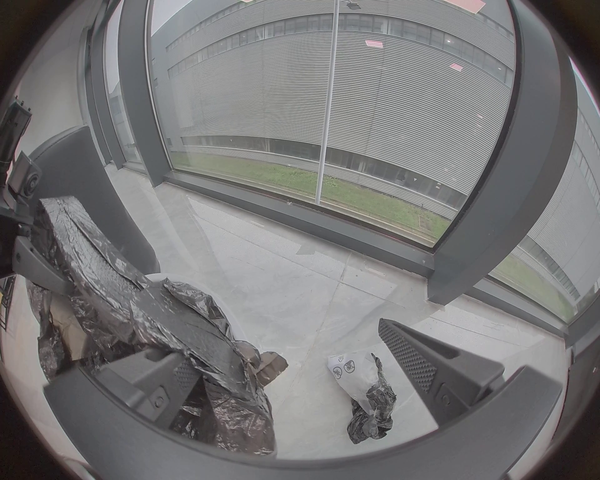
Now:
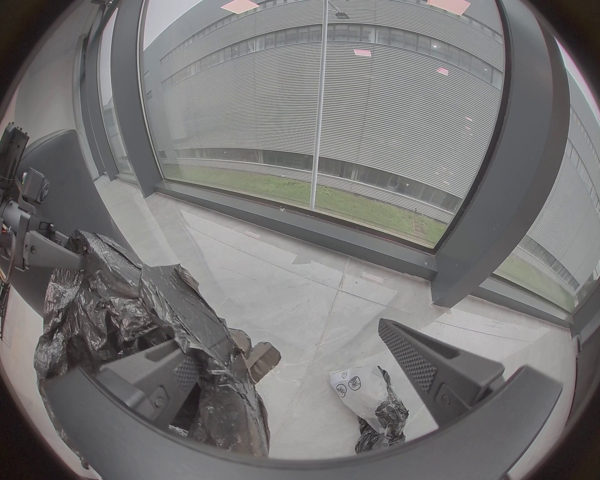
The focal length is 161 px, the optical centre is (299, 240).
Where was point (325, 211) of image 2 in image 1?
[331, 204]
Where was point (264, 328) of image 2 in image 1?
[270, 314]
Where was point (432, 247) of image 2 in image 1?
[432, 246]
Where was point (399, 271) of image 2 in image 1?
[398, 267]
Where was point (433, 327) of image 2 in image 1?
[427, 322]
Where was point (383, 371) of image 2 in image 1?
[376, 358]
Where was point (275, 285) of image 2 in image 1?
[281, 274]
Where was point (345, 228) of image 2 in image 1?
[348, 223]
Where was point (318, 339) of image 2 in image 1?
[319, 325]
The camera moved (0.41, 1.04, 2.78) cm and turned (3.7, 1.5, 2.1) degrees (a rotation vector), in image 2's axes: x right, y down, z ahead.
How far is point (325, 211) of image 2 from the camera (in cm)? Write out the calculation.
Match in image 1: (331, 204)
Lens distortion: small
Without the rotation = (331, 204) rotated by (-3.7, -1.5, -2.1) degrees = (325, 214)
Shift in y = 214 − 211 = 3 px, too small to triangulate
Depth ≈ 49.8 cm
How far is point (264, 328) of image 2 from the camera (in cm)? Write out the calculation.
Match in image 1: (270, 314)
Lens distortion: too large to triangulate
Depth ≈ 31.0 cm
